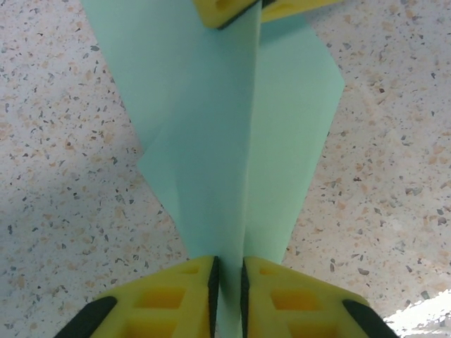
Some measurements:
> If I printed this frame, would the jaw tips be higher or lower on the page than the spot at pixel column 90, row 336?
In the frame, the jaw tips appear higher than the spot at pixel column 90, row 336.
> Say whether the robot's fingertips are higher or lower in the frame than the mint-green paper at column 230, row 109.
In the frame, the robot's fingertips appear lower than the mint-green paper at column 230, row 109.
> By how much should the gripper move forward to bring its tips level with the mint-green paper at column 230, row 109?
Depth-wise, along the approach, the mint-green paper at column 230, row 109 lies in front of the fingers by 5.3 centimeters.
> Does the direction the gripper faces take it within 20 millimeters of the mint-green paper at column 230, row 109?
no
